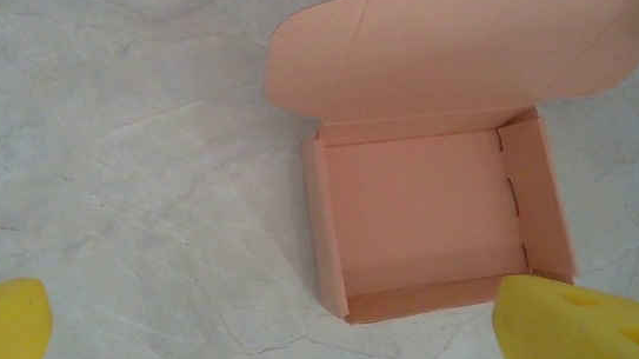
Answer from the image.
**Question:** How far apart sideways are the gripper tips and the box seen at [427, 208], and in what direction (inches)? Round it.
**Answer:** right 4 inches

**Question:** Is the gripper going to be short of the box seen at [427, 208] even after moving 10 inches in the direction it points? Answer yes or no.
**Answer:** no

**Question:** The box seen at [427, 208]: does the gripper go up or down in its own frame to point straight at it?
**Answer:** down

